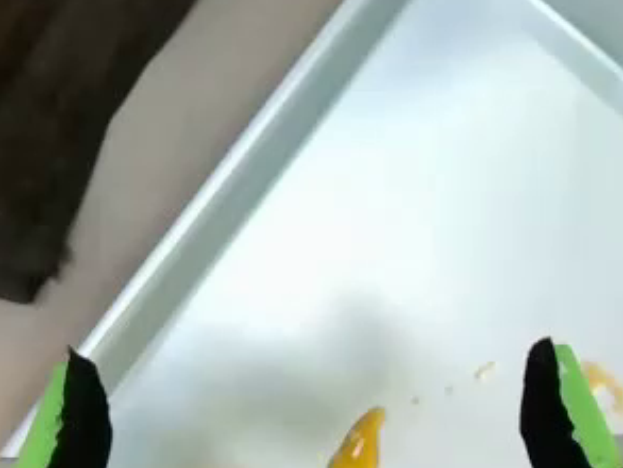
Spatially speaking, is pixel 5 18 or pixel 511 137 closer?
pixel 5 18

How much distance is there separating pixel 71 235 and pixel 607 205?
18.9 centimetres

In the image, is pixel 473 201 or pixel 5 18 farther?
pixel 473 201

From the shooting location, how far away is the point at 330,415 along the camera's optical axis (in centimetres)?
25.2

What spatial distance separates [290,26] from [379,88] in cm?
3.7

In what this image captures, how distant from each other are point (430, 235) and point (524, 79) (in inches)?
2.65

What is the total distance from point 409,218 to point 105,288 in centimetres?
10.3

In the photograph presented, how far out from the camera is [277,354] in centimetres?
24.9

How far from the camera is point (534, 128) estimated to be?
10.62 inches

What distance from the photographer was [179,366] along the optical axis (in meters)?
0.243

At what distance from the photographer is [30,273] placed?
0.754 feet

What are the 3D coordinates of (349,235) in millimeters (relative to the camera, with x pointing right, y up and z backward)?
(13, 0, -255)

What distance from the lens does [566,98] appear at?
273mm

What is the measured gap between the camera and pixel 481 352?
0.860ft

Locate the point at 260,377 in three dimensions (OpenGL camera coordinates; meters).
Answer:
(-0.016, -0.047, -0.248)

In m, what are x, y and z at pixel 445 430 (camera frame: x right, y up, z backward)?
(0.046, -0.068, -0.259)

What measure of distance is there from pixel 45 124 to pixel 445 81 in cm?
13.6

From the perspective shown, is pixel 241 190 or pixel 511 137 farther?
pixel 511 137

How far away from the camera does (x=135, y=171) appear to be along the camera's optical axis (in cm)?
24.6

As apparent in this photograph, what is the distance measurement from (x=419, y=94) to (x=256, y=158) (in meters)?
0.067

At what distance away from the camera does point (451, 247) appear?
262 millimetres
